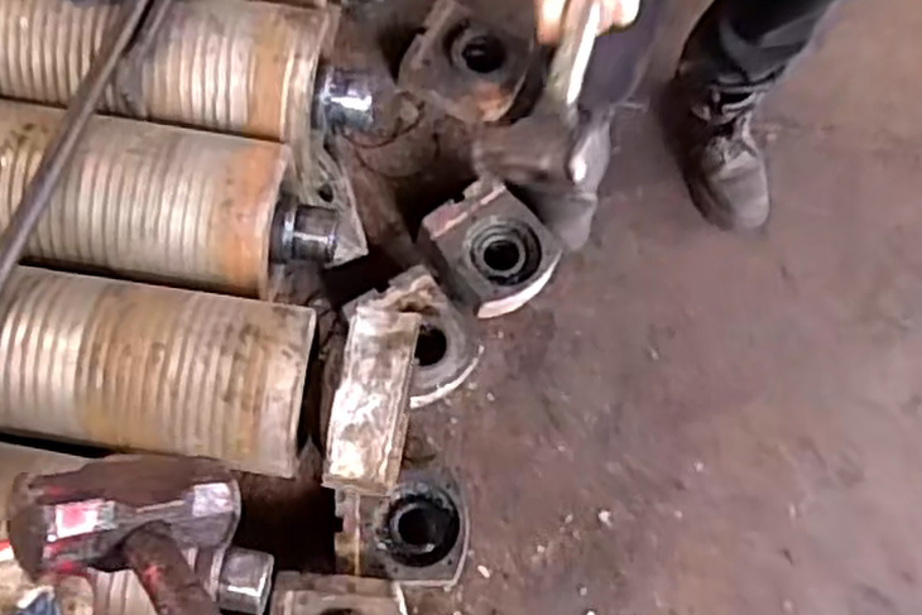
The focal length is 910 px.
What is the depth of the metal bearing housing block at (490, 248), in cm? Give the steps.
Edges: (448, 201), (530, 301)
Physical span ≈ 19.1 cm
Span in pixels = sqrt((530 - 448)^2 + (301 - 201)^2) = 129 px
Distance = focal length * physical span / span in pixels = 910 * 19.1 / 129 = 134.7 cm
